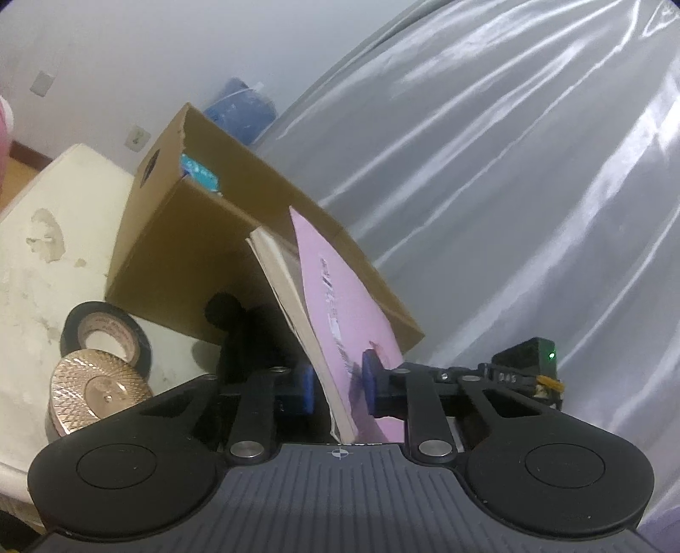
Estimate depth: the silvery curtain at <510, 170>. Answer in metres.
approx. 0.571 m
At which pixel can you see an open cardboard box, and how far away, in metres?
<179, 238>, 0.171 m
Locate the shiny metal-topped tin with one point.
<100, 387>
